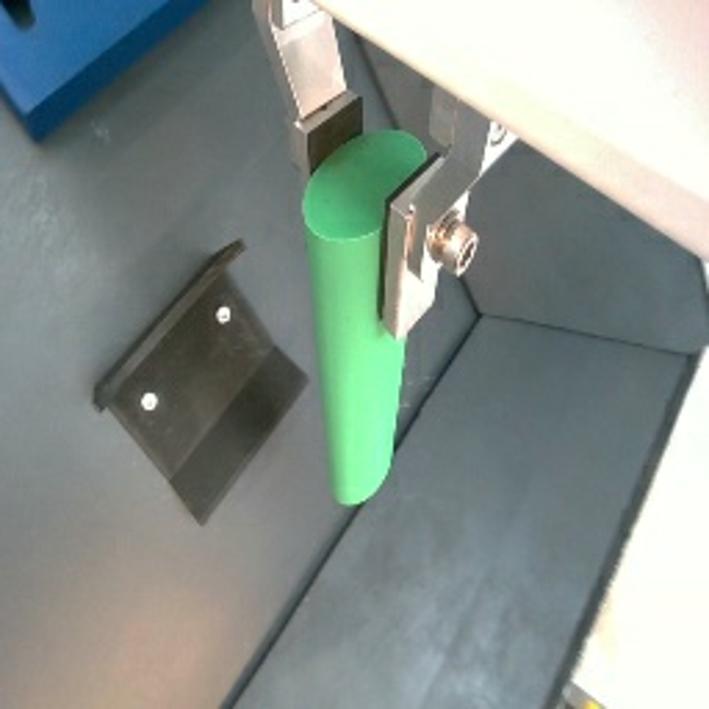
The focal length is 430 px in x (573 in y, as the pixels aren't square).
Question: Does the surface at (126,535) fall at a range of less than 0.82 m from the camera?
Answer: yes

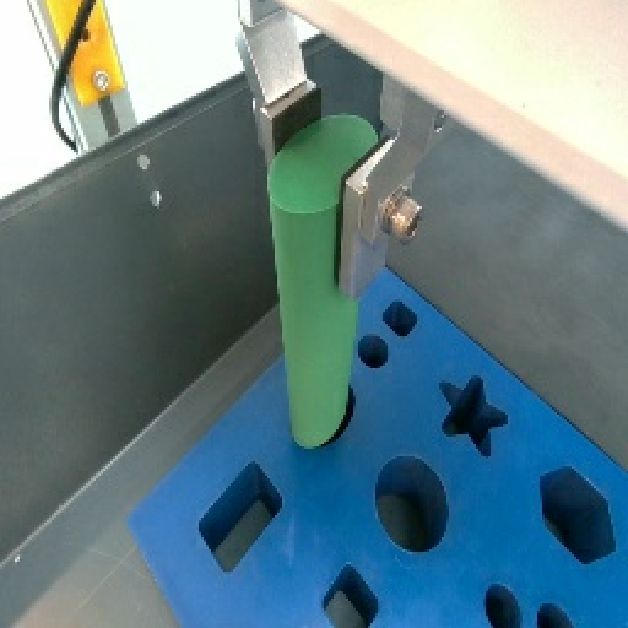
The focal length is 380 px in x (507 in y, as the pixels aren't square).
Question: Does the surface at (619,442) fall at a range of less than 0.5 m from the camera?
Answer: yes

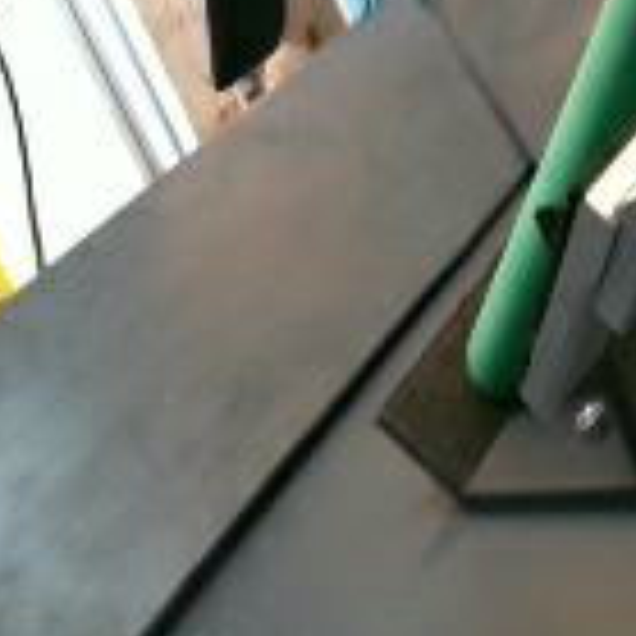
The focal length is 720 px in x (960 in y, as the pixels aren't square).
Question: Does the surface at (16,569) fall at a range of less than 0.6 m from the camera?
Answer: yes

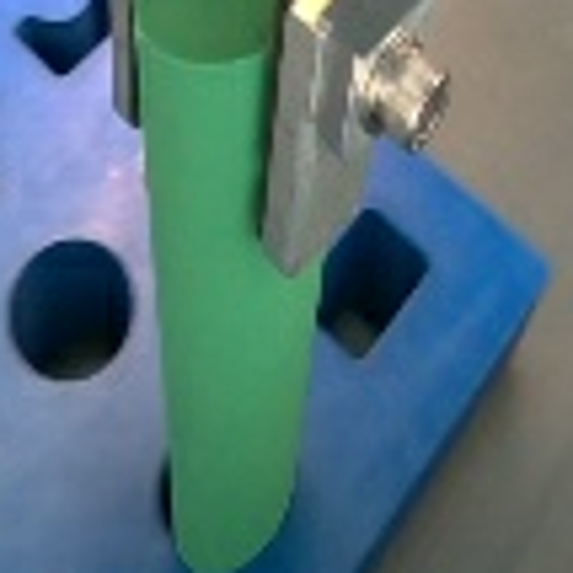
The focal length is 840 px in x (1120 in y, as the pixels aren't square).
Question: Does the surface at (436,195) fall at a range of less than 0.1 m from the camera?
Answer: no

